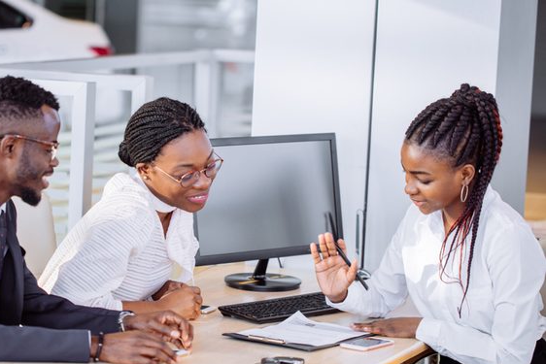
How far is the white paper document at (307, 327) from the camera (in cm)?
405.5
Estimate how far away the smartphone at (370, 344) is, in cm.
393.9
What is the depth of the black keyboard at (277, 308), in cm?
449.5
